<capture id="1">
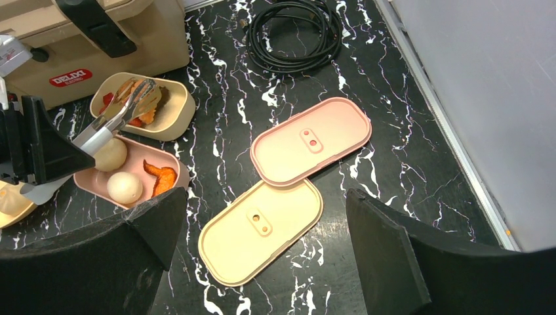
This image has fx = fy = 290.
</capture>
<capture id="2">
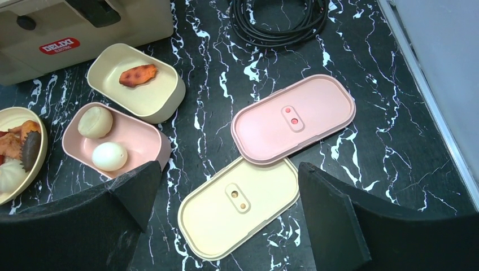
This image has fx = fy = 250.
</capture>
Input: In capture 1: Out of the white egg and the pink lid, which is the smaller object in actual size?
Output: white egg
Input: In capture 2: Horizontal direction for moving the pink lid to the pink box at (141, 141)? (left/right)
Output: left
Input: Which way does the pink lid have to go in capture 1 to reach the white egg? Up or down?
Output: down
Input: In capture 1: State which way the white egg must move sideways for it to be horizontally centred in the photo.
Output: right
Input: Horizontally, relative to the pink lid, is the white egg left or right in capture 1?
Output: left
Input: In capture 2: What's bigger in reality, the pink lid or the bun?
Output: pink lid
